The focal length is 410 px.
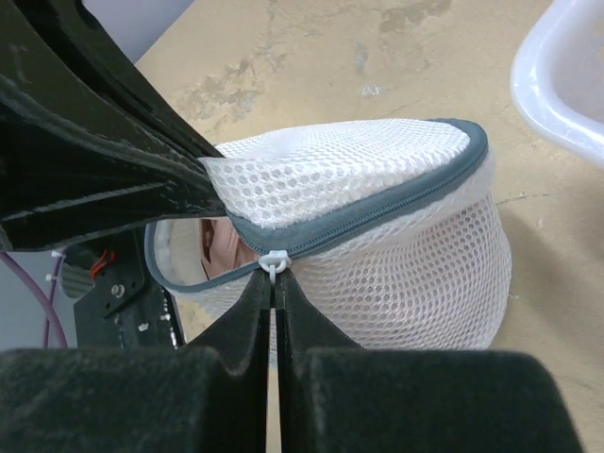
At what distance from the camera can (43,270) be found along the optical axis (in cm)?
49.6

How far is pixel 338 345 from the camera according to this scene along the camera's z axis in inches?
3.11

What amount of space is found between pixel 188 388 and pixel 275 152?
128mm

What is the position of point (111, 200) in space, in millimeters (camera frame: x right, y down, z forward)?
(-62, -8, 129)

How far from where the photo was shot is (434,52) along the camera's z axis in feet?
1.043

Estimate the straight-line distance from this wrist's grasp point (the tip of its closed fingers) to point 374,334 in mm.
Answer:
47

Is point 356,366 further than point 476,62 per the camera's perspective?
No

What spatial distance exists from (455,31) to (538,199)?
0.491 feet

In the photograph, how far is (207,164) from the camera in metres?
0.133

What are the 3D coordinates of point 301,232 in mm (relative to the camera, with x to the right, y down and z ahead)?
(0, 2, 133)

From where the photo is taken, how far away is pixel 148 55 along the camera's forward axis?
0.555m

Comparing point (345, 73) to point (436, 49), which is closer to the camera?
point (436, 49)

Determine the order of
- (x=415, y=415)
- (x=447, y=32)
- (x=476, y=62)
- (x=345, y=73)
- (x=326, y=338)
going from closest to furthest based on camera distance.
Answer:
(x=415, y=415), (x=326, y=338), (x=476, y=62), (x=447, y=32), (x=345, y=73)

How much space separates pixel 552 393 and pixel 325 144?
0.131m

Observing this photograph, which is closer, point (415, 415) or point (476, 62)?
point (415, 415)

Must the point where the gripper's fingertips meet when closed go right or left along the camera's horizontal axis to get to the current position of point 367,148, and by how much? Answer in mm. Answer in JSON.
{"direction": "right", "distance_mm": 34}

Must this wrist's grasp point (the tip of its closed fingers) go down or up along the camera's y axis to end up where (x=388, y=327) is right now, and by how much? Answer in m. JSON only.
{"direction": "down", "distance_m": 0.022}

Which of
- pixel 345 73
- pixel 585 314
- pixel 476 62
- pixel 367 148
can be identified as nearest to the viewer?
pixel 367 148

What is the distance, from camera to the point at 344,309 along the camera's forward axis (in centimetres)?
15.3

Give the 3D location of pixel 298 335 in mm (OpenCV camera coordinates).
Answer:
(-1, 23, 85)

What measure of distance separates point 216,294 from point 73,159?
0.232 feet

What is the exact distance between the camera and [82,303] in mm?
432

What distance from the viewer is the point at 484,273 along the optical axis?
7.38 inches

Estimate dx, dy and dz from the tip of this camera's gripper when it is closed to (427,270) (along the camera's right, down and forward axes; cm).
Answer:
(6.0, 0.0, 1.7)

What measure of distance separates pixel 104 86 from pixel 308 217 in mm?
71

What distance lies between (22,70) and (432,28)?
32.0 cm

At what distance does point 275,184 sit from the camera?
0.132m
